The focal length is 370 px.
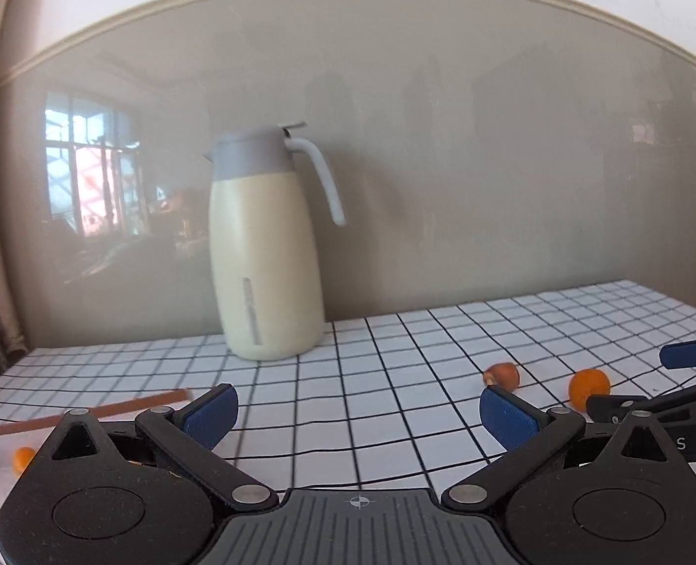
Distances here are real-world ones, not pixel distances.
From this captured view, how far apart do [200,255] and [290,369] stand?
25.4cm

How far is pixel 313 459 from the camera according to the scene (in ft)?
0.86

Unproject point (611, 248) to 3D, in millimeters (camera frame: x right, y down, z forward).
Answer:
(517, -74, 594)

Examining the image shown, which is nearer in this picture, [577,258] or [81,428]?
[81,428]

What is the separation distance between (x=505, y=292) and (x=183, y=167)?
0.56 meters

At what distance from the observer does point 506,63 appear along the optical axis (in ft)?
1.65

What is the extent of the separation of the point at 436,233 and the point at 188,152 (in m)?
0.40

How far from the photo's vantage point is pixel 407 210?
1.806 feet

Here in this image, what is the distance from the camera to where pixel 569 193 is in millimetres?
564

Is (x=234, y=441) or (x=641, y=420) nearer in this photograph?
(x=641, y=420)

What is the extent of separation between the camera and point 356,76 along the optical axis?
0.50 metres

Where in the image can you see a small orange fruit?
(22, 457)

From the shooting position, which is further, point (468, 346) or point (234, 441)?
point (468, 346)

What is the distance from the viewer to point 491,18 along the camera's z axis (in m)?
0.48

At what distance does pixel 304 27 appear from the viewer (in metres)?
0.47

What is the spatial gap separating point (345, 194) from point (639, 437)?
0.51 meters

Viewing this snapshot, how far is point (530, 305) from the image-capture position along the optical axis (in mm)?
524

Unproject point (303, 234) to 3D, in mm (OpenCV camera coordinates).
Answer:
(-52, -57, 432)
